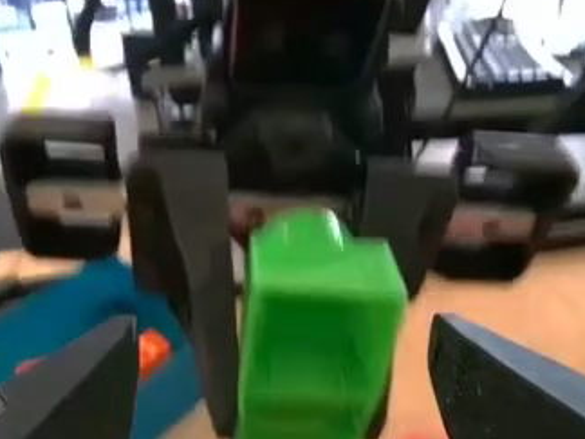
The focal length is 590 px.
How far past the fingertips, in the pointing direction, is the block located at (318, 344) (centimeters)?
1.6 centimeters
